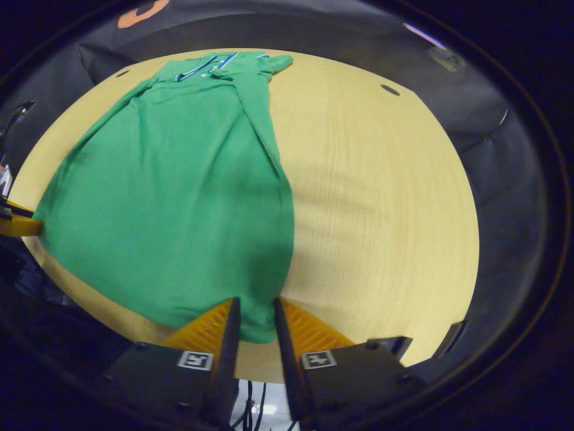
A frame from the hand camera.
3D distance between point 332,160 and point 237,303	0.173 metres
point 305,327 → point 301,268 length	0.054 metres
point 289,239 or point 332,160 farther away	point 332,160
